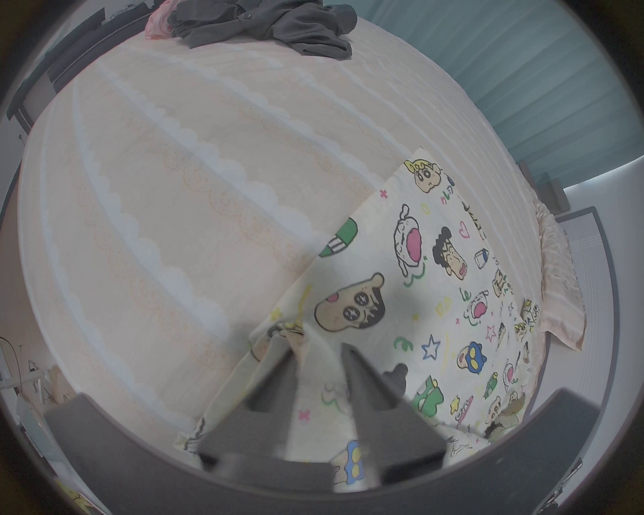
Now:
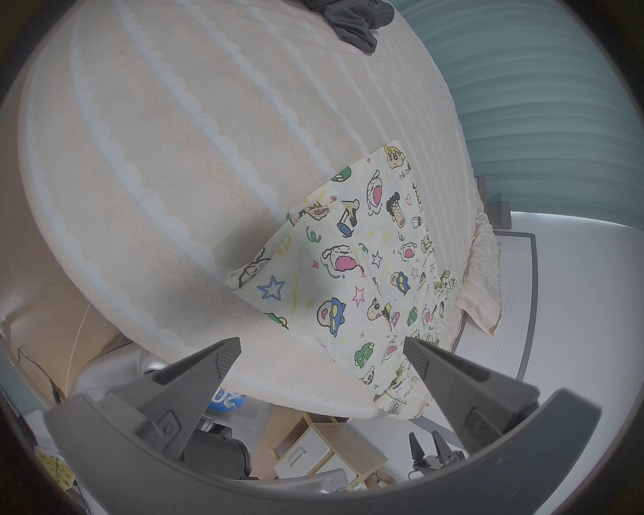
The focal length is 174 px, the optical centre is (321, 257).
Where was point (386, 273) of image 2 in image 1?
[450, 358]
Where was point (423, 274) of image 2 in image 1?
[501, 325]
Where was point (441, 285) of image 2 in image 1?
[524, 325]
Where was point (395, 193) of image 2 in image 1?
[443, 229]
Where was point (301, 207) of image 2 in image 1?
[271, 320]
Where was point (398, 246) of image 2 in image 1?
[462, 310]
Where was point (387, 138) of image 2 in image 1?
[406, 151]
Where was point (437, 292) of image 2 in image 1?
[520, 336]
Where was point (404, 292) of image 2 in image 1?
[477, 370]
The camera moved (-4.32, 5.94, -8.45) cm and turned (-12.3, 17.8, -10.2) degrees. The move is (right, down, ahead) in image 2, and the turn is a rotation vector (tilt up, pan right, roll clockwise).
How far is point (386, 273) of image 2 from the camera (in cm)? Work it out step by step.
In image 1: (450, 358)
Lens distortion: too large to triangulate
Depth ≈ 27.0 cm
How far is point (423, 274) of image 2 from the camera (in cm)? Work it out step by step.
In image 1: (501, 325)
Lens distortion: too large to triangulate
Depth ≈ 36.0 cm
